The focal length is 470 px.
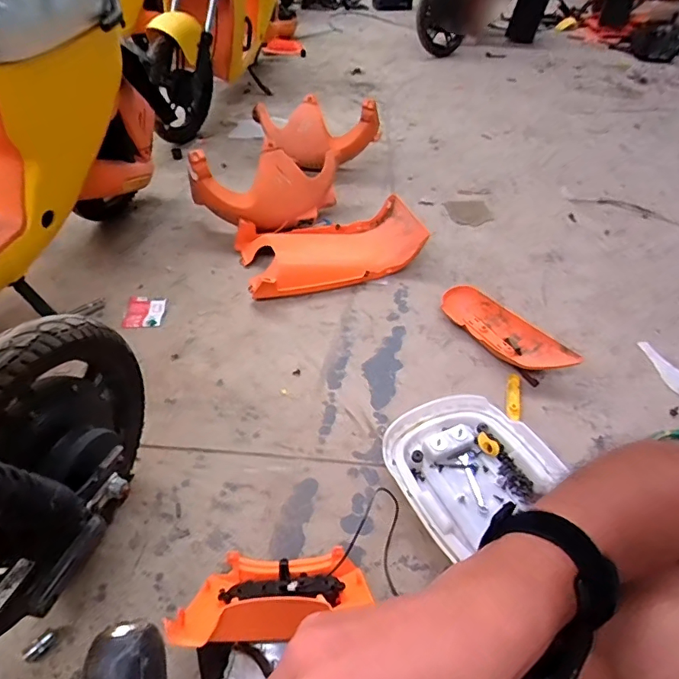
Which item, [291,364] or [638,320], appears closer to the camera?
[291,364]

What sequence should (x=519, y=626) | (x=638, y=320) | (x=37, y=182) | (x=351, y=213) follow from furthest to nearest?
(x=351, y=213)
(x=638, y=320)
(x=37, y=182)
(x=519, y=626)

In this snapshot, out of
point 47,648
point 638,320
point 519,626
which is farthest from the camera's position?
point 638,320

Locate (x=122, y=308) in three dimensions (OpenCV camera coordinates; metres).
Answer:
(-0.514, -0.073, 1.123)

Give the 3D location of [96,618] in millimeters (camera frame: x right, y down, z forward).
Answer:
(-339, 389, 661)

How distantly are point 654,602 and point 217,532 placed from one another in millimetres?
629

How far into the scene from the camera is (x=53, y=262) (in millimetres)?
1242

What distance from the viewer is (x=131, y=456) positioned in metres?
0.765

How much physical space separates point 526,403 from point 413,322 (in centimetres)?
31.6

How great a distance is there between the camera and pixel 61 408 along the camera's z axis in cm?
57.9

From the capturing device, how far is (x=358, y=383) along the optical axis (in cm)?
99.4

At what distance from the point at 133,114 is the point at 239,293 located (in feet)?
1.789

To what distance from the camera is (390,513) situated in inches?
30.41

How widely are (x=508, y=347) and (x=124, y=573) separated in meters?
0.856

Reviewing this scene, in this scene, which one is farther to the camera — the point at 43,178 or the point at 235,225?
the point at 235,225

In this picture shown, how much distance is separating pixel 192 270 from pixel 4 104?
1.681 feet

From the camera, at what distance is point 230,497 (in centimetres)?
79.4

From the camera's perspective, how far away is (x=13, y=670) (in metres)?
0.611

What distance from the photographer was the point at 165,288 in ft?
3.888

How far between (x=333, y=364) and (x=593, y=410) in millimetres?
540

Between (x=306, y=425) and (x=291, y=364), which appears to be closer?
(x=306, y=425)

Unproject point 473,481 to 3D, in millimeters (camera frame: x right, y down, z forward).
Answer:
(232, 247, 822)

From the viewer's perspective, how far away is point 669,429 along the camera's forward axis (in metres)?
0.916
